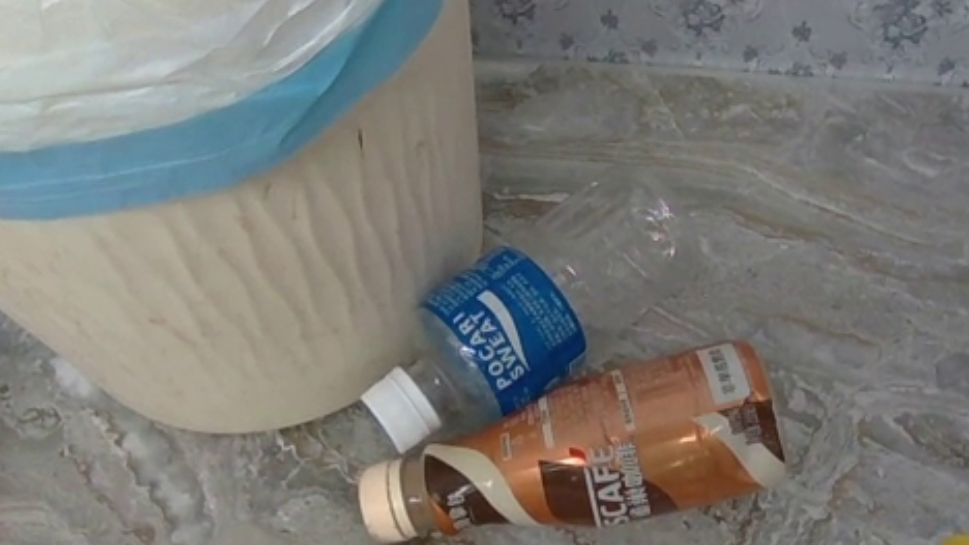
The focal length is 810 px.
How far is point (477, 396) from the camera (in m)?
0.334
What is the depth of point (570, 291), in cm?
34.0
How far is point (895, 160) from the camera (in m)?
0.439
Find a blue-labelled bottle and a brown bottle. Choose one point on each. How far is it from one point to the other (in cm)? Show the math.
Blue-labelled bottle: pixel (508, 328), depth ≈ 32.3 cm
Brown bottle: pixel (659, 436), depth ≈ 29.5 cm
Difference across the image ≈ 6.7 cm
Depth difference = 32.3 − 29.5 = 2.8 cm
Total distance = √(difference across the image² + depth difference²) = √(6.7² + 2.8²) = 7.3 cm
